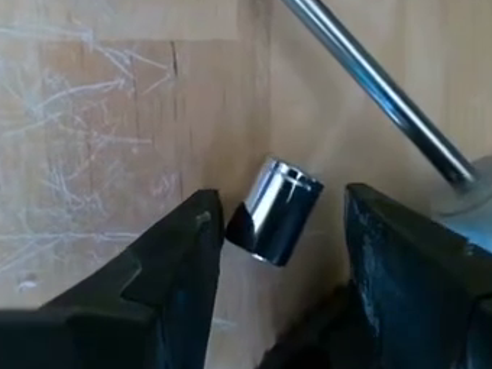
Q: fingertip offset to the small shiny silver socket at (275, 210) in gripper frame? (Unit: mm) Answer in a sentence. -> I can touch the small shiny silver socket at (275, 210) with my fingertips by moving 1 millimetre to the left, 3 millimetres up and 4 millimetres back.
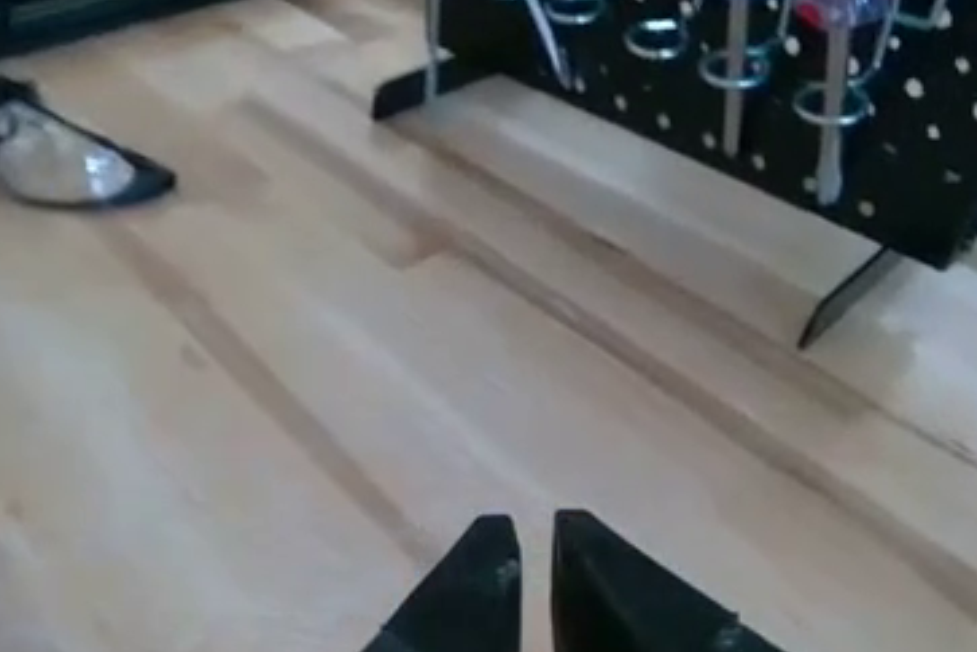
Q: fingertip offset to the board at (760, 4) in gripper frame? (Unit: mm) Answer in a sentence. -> I can touch the board at (760, 4) with my fingertips by moving 100 millimetres to the right, 80 millimetres up and 257 millimetres forward.
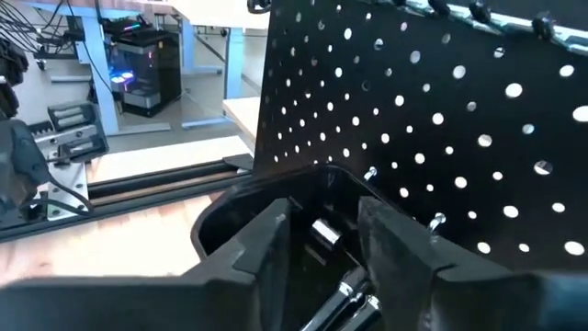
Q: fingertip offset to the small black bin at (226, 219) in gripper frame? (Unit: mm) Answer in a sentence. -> I can touch the small black bin at (226, 219) with my fingertips by moving 48 millimetres to the left, 32 millimetres down and 51 millimetres forward.
